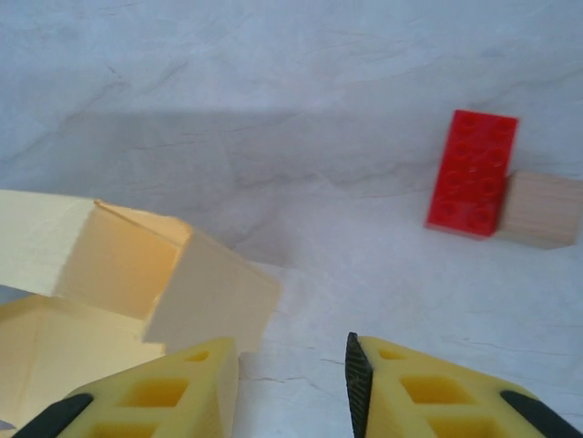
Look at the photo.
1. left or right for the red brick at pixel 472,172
Right.
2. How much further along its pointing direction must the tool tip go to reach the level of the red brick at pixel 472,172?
Approx. 0.11 m.
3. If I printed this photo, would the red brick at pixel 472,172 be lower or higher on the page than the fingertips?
Higher.
